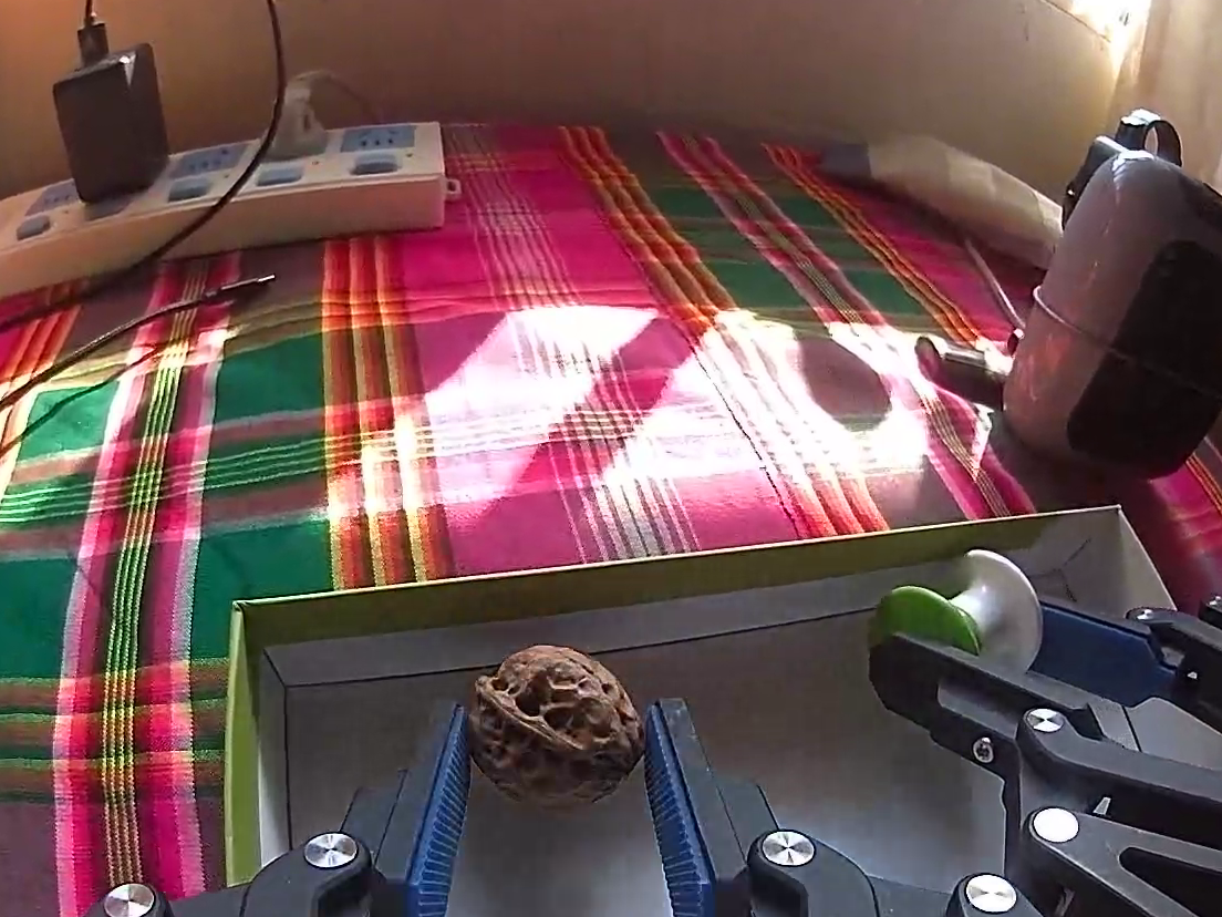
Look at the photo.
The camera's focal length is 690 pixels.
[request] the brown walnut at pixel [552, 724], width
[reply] 2.8 cm
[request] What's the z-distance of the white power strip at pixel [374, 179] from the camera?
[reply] 24.0 cm
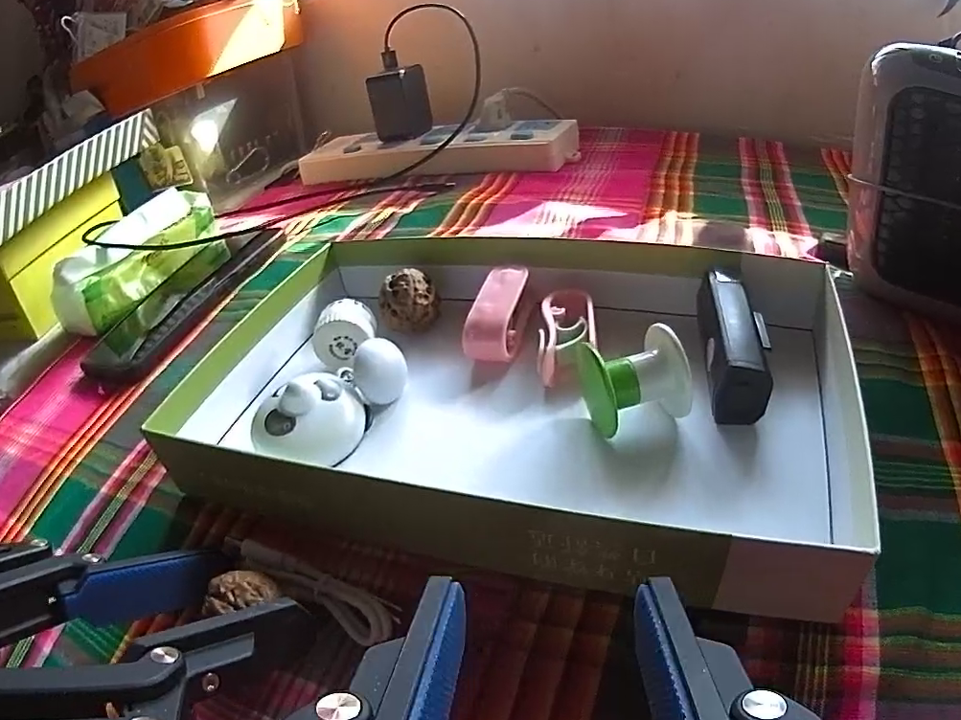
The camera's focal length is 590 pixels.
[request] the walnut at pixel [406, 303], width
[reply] 2.7 cm
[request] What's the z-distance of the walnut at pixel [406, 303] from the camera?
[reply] 24.7 cm
